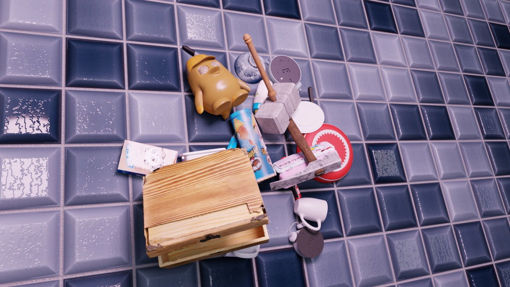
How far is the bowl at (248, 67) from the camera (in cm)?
124.5
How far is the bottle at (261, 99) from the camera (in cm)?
121.9
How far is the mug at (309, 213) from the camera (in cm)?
114.0
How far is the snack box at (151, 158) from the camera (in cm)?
102.4
